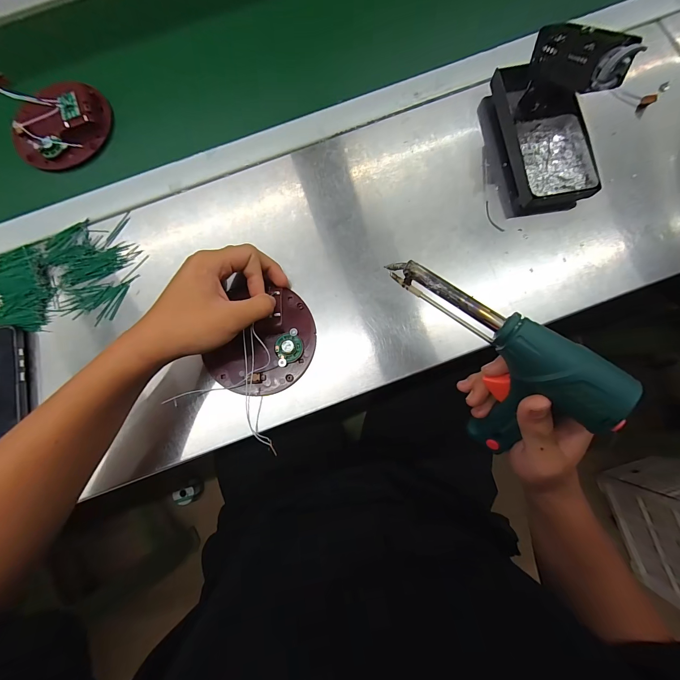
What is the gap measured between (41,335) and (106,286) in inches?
3.74

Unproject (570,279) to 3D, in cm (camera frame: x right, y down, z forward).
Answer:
(25.1, -6.6, 33.3)

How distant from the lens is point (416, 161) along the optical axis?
36.1 cm

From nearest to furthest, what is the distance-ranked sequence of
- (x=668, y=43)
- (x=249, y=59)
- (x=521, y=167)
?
(x=521, y=167) < (x=668, y=43) < (x=249, y=59)

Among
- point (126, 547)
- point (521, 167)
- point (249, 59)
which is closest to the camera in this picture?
point (521, 167)

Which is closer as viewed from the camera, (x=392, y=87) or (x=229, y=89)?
(x=392, y=87)

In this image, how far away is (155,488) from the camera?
36.32 inches

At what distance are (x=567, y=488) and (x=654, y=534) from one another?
36.52 inches

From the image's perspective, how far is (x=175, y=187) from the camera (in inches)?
14.37

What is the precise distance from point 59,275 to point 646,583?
151.0cm

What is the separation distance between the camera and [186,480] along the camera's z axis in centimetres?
98.4

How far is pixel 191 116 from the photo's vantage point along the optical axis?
1.663 feet

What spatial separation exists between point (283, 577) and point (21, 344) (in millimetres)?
383

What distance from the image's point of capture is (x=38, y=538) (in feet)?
0.725

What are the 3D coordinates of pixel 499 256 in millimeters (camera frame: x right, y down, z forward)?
(177, -93, 338)

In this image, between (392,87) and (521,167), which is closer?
(521,167)

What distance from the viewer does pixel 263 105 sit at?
529 millimetres

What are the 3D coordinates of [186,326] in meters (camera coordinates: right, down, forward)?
(-0.131, -0.012, 0.261)

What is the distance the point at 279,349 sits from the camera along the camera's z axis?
320 millimetres

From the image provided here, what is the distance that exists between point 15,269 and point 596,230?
655 millimetres

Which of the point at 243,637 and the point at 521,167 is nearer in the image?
the point at 243,637

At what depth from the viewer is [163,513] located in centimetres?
92.0

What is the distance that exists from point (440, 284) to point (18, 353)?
1.457 feet
